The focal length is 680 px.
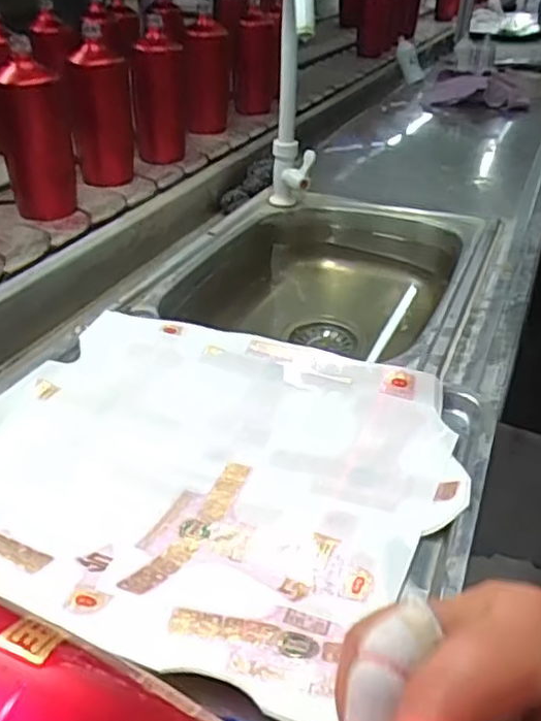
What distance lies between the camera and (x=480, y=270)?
0.80m

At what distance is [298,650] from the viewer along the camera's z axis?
353 mm

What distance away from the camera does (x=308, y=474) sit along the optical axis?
500 mm

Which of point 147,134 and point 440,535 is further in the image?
point 147,134

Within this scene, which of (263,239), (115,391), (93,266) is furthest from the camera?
(263,239)

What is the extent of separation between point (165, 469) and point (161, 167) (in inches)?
27.87

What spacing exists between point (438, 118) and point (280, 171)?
77.9 cm

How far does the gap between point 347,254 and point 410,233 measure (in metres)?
0.11

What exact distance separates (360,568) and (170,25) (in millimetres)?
1237

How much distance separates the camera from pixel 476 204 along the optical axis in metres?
1.15

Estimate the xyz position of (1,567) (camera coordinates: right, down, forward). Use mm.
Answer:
(-158, 122, 409)

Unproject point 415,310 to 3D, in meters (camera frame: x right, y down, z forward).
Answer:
(0.195, -0.067, 0.914)

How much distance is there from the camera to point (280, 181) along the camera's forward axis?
3.243ft

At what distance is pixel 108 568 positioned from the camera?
1.353 feet

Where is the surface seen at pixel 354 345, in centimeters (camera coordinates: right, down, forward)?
(10.2, -1.9, 82.6)

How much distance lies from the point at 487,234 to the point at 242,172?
0.40 meters

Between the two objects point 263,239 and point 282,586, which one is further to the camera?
point 263,239

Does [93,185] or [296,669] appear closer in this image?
[296,669]

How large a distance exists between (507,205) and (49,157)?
2.392ft

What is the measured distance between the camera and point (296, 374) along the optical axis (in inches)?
23.07

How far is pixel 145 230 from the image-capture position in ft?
3.00

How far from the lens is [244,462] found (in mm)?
512

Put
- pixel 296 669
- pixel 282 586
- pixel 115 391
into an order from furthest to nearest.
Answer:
pixel 115 391 > pixel 282 586 > pixel 296 669
